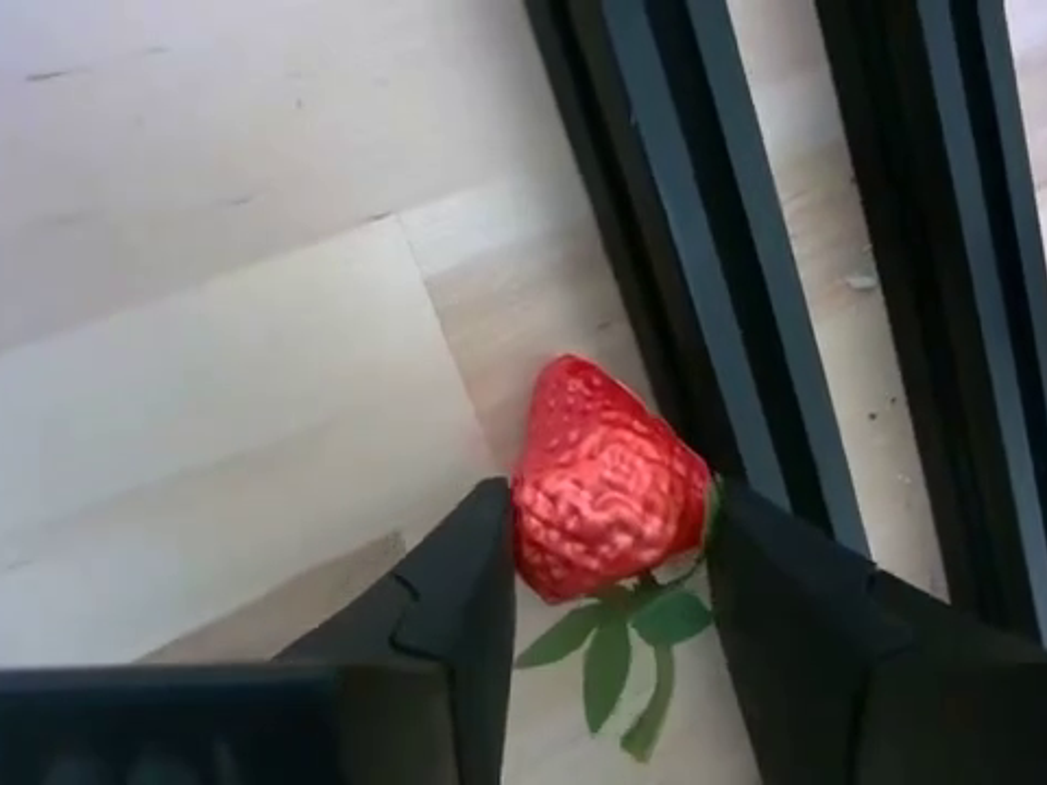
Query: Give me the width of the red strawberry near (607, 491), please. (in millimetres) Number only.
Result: 28
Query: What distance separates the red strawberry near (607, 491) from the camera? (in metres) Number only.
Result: 0.094
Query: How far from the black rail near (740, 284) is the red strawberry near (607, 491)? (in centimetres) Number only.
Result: 3.7
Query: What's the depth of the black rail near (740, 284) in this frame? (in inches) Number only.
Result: 4.1
